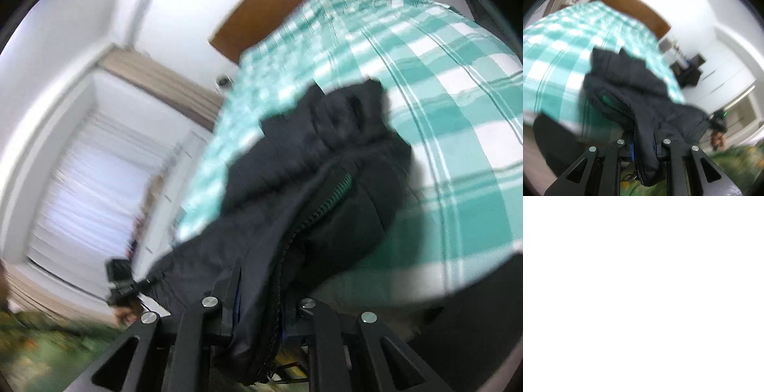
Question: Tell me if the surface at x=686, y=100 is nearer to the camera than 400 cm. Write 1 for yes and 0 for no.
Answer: 1

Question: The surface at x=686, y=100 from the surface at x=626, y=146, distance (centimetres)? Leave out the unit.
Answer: 273.6

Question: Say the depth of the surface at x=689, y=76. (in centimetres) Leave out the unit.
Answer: 207.8

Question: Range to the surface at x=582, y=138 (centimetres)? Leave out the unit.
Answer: 19.1

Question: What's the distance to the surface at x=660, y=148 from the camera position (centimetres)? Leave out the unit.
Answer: 8.3

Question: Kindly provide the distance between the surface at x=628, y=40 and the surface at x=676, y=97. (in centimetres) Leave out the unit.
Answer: 73.6

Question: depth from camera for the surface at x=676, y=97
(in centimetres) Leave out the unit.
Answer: 83.3

